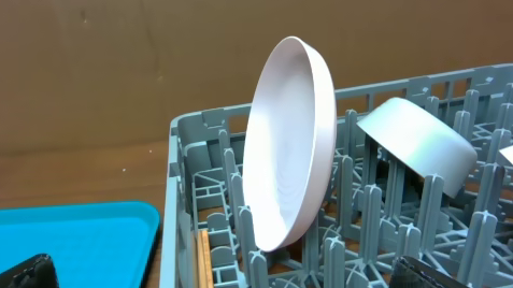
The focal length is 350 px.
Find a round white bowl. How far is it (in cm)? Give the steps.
Pixel: (419, 140)
Edge pixels: (404, 162), (436, 118)
Span in pixels = sqrt((436 - 404)**2 + (162 - 118)**2) = 54 px
Actual span ~ 4.9 cm
Depth = focal length * actual span / span in pixels = 350 * 4.9 / 54 = 31.8 cm
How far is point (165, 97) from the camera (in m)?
0.611
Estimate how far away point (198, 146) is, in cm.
47.0
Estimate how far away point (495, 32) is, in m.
0.528
